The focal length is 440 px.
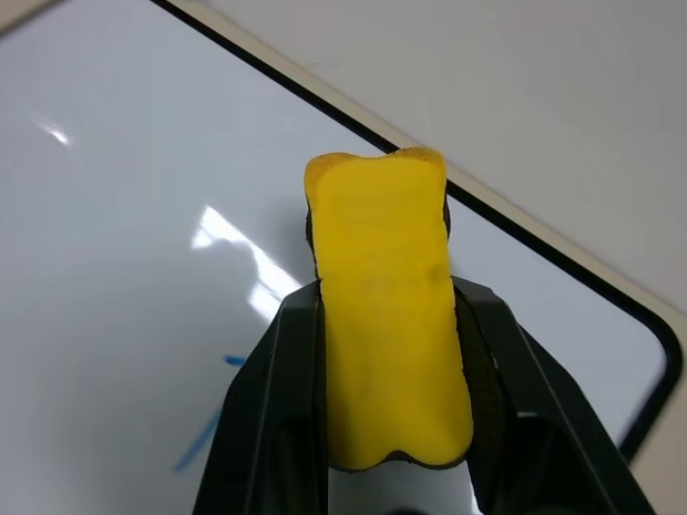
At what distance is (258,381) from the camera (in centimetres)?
6.8

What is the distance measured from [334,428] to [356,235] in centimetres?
3.7

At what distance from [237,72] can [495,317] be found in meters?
0.139

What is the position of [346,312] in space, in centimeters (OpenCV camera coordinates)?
(0.1, 1.1, 8.3)

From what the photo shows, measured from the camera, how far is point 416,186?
0.096 m

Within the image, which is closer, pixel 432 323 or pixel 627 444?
pixel 432 323

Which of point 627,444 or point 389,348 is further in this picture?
point 627,444

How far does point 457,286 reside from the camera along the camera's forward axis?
9.1 cm

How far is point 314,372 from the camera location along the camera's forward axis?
0.069m

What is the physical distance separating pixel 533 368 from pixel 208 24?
0.190 m

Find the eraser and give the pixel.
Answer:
(388, 325)

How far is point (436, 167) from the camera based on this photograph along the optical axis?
99 mm

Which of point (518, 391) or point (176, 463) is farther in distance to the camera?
point (176, 463)

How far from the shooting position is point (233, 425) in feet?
0.203

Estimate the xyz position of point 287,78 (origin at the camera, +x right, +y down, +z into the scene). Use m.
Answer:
(-0.022, -0.071, 0.173)

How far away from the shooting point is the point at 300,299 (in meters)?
0.088

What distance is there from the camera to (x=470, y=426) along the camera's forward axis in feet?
0.248

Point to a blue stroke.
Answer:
(206,434)

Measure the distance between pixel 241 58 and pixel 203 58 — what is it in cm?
1.5
